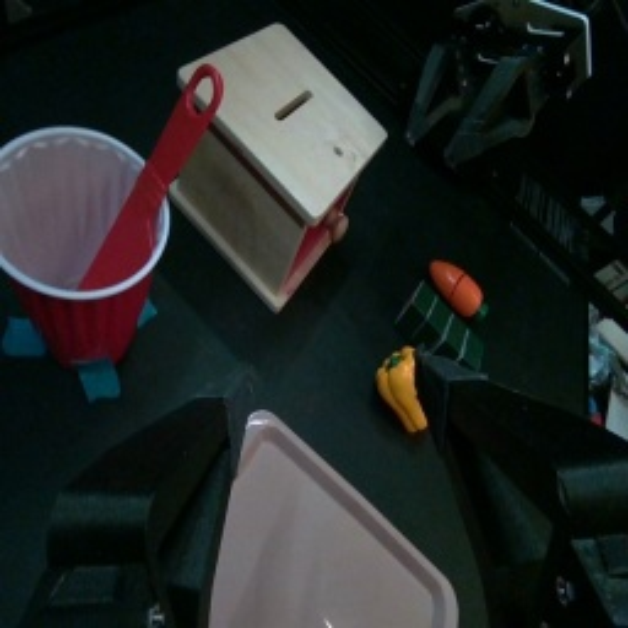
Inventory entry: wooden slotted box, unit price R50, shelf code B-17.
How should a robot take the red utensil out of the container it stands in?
Grip it by the upper end of the handle and lift it straight up.
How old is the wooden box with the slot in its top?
The photo can't show how old the wooden box is, so I can't tell.
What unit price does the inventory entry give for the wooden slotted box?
The entry gives a unit price of R50.
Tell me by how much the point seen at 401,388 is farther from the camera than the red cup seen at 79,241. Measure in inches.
The gap is 2.1 inches.
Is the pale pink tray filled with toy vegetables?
No, it isn't.
